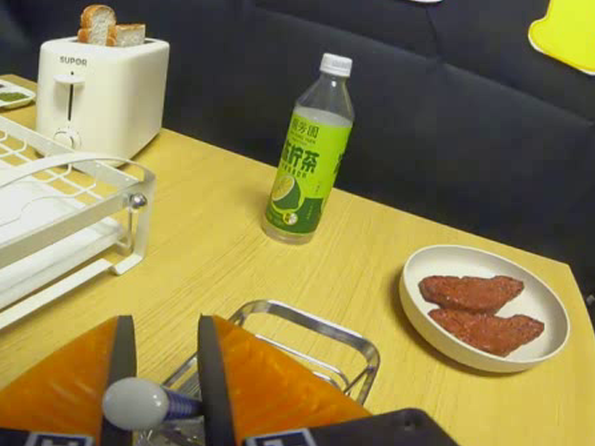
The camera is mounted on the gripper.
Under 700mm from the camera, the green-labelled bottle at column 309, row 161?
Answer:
yes
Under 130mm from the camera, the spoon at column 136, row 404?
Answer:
yes
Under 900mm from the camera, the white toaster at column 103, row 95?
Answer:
yes
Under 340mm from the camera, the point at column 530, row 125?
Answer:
no
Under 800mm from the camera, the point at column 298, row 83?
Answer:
yes
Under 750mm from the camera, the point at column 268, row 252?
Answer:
yes
